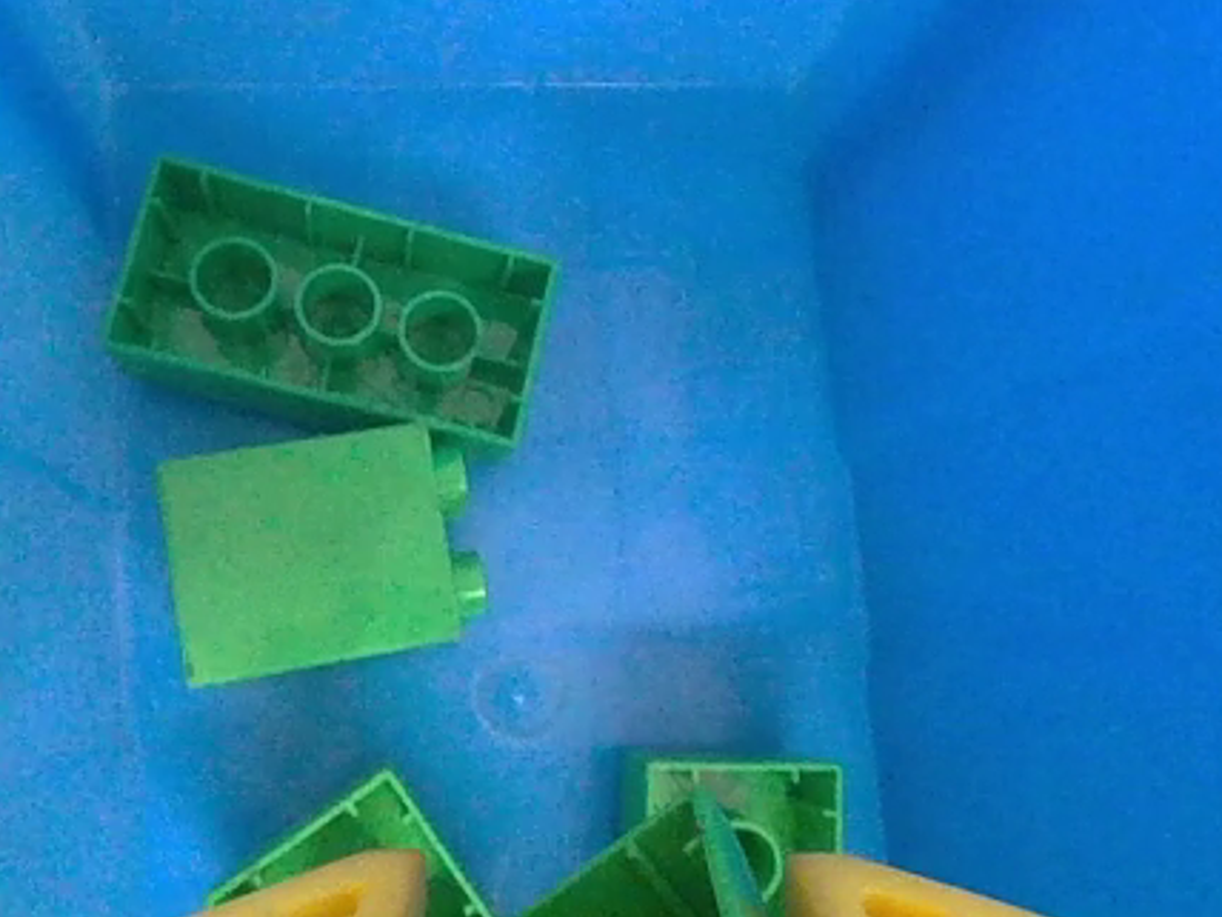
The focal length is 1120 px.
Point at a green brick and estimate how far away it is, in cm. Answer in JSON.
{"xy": [315, 309], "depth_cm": 17.6}
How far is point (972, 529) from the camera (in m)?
0.165
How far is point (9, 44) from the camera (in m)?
0.152
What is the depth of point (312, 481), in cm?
15.6
